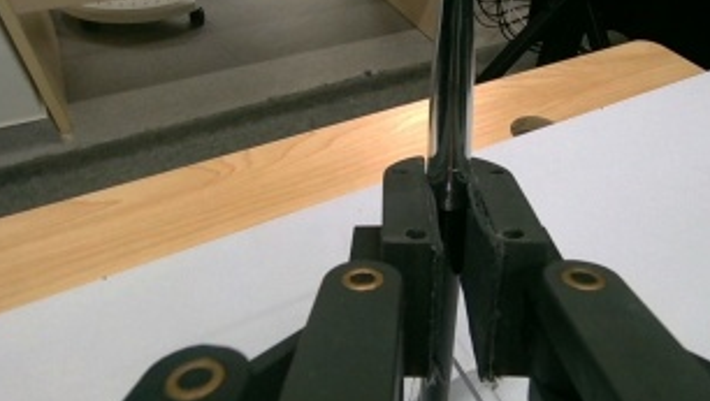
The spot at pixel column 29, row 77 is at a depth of one hundred twenty centimetres.
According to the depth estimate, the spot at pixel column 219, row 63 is one hundred fifty-nine centimetres from the camera.
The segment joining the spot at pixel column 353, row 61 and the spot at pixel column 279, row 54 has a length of twenty-four centimetres.
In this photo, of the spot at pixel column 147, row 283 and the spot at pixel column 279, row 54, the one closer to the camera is the spot at pixel column 147, row 283.
